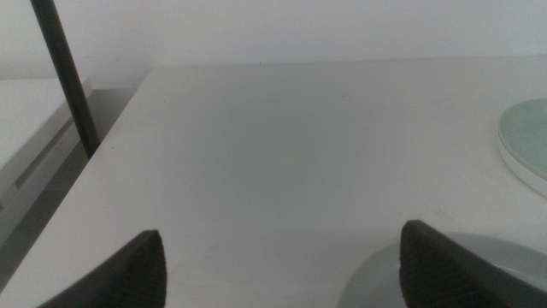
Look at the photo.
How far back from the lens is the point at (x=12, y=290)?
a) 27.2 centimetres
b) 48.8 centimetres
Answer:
a) 27.2 centimetres
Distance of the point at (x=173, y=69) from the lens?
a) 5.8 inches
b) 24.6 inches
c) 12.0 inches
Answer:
b) 24.6 inches
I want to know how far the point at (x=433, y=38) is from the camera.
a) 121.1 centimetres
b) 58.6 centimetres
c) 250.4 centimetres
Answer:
b) 58.6 centimetres
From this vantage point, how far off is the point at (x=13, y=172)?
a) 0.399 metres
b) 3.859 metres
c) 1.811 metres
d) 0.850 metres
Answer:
a) 0.399 metres
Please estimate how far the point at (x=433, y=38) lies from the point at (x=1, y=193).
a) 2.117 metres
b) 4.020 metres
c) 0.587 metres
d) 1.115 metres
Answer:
c) 0.587 metres
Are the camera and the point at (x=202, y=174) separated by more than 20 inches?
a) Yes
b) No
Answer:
b) No
